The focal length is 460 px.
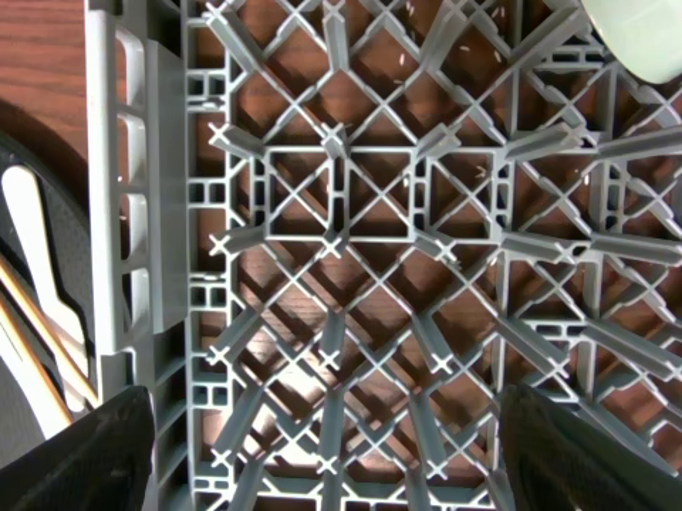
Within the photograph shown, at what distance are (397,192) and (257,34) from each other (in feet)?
0.434

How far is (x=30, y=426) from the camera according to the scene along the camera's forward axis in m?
0.322

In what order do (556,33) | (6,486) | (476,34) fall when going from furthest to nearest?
(476,34), (556,33), (6,486)

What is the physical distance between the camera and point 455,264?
0.294m

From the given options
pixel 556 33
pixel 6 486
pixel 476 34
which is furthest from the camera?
pixel 476 34

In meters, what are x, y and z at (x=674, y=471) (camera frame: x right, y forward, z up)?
(0.209, 0.296, -0.136)

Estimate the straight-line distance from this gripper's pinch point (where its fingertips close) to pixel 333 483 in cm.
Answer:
23.1

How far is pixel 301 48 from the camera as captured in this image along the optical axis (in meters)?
0.286

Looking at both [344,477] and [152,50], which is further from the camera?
[344,477]

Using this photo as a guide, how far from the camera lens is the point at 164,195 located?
10.61 inches

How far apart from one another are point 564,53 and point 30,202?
35.0 cm

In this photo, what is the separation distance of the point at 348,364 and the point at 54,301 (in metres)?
0.205

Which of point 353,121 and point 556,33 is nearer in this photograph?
point 556,33

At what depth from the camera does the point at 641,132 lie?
0.925 ft

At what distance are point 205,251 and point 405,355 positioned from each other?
0.150 meters

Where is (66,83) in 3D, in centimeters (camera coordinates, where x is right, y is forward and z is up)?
(-18.1, 29.4, 11.4)

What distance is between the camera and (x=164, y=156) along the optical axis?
0.881ft

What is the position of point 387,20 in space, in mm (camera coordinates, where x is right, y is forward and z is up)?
(28, 278, 142)

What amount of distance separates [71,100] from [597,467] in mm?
341

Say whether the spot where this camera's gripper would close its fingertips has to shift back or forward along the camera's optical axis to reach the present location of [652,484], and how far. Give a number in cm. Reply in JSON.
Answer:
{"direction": "back", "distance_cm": 3.6}

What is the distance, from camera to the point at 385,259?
30.1 centimetres

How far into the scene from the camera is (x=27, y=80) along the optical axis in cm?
29.5

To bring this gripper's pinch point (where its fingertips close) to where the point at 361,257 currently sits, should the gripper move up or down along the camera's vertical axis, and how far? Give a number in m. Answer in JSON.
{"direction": "up", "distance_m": 0.033}

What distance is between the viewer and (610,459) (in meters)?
0.065

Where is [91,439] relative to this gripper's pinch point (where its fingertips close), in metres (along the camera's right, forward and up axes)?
(-0.035, -0.025, 0.006)

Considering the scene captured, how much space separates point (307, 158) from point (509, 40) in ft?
0.461

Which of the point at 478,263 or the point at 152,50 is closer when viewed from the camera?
the point at 152,50
